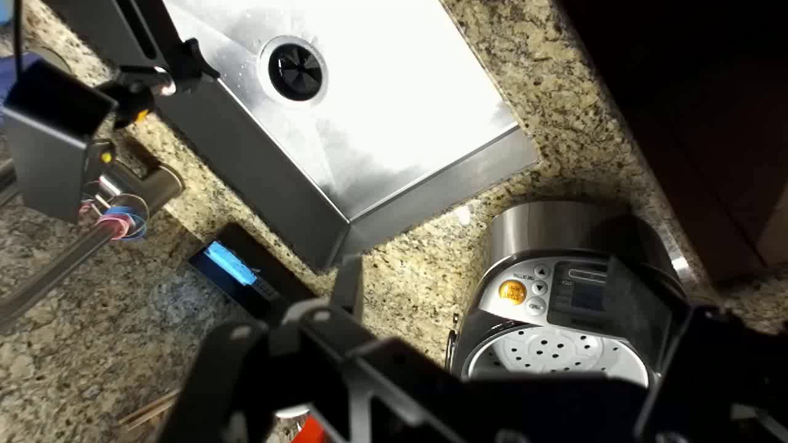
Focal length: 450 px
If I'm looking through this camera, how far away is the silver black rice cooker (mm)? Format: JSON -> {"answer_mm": 432}
